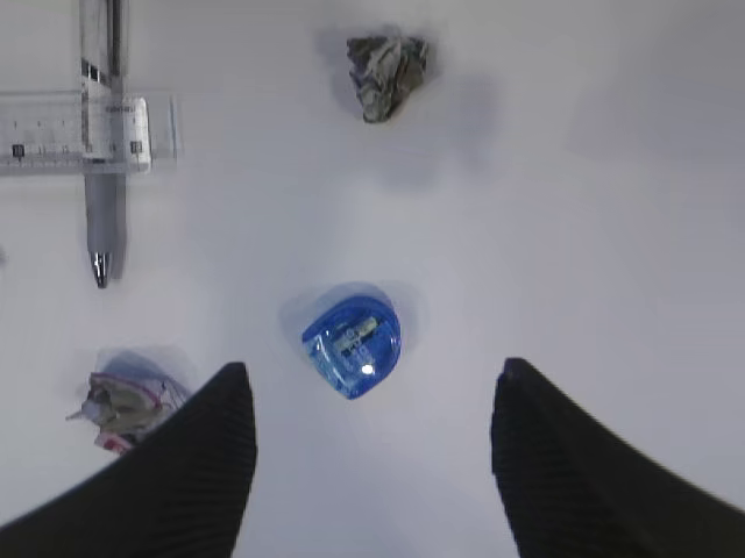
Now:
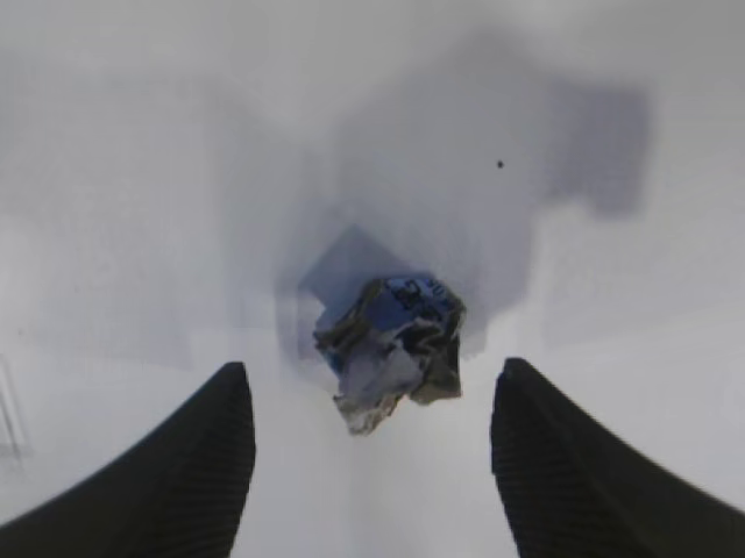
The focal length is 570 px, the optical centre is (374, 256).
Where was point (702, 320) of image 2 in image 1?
[576, 70]
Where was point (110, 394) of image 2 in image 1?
[241, 116]
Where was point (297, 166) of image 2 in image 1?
out of view
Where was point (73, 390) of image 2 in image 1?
[222, 113]
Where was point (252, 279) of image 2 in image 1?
[323, 44]
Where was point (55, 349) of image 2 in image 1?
[215, 86]
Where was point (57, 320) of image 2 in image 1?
[219, 67]
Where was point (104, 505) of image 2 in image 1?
on the gripper
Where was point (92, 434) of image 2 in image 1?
[228, 143]
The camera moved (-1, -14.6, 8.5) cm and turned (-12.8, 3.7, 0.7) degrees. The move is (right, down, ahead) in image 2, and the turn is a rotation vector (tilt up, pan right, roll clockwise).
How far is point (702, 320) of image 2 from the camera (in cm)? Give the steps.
Same point in image 1: (576, 70)
Lens distortion: small
With the camera's turn undone = (576, 70) rotated by (12.8, -3.7, -0.7) degrees = (551, -81)
Disparity in y = -81 − 320 = -401 px
Pixels from centre = -81 − 256 = -337 px
Depth = (focal length × move down − pixels from centre × move ahead) / disparity = (570 × (-14.6) − (-337) × 8.5) / (-401) = (-8322 − (-2864.5)) / (-401) = -5457.5 / (-401) = 13.6 cm
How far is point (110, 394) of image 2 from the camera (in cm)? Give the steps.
Same point in image 1: (241, 116)
Lens distortion: small
With the camera's turn undone = (241, 116) rotated by (12.8, -3.7, -0.7) degrees = (185, -32)
Disparity in y = -32 − 394 = -426 px
Pixels from centre = -32 − 256 = -288 px
Depth = (focal length × move down − pixels from centre × move ahead) / disparity = (570 × (-14.6) − (-288) × 8.5) / (-426) = (-8322 − (-2448)) / (-426) = -5874 / (-426) = 13.8 cm
